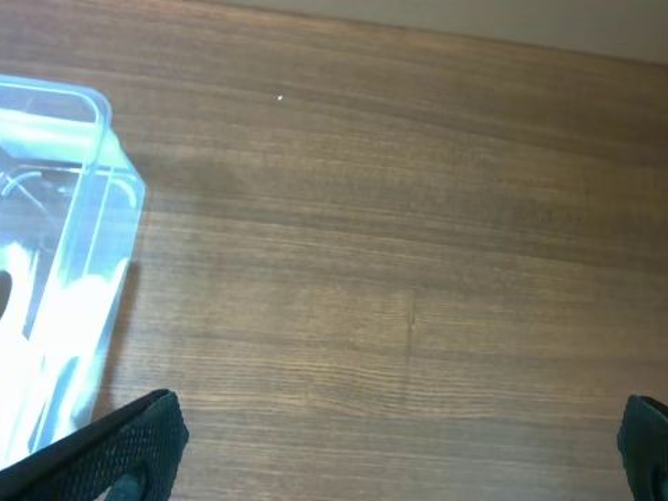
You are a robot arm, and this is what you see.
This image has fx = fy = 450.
Are my fingertips within 20 cm of the container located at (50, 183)? Yes or no? No.
